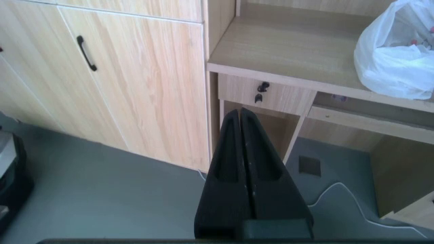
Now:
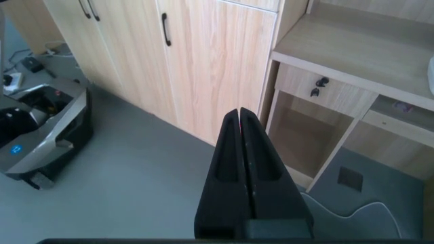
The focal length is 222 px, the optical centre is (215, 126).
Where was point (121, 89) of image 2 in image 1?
[55, 123]
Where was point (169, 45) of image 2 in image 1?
[94, 69]
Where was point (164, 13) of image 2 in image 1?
[79, 36]
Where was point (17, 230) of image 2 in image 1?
out of view
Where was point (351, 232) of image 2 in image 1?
[319, 219]
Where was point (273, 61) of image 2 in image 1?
[211, 72]
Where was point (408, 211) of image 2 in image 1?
[362, 185]
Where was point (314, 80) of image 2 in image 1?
[255, 86]
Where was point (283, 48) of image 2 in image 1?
[217, 58]
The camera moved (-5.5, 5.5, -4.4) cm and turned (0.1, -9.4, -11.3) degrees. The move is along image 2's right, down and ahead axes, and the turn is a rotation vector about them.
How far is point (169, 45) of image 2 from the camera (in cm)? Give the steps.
In image 1: (94, 69)
Lens distortion: small
With the camera's turn undone = (94, 69) rotated by (-0.1, 9.4, 11.3) degrees = (150, 56)
Parallax in x = 150 - 169 = -19 px
Pixels from centre = 150 - 215 = -65 px
Depth = (focal length * move right - pixels from centre * move ahead) / parallax = (222 * (-5.5) - (-65) * (-4.4)) / (-19) = (-1221 - 286) / (-19) = -1507 / (-19) = 79.3 cm
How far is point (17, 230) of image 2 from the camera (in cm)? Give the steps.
In image 1: out of view, so can't triangulate
Depth ≈ 89.1 cm
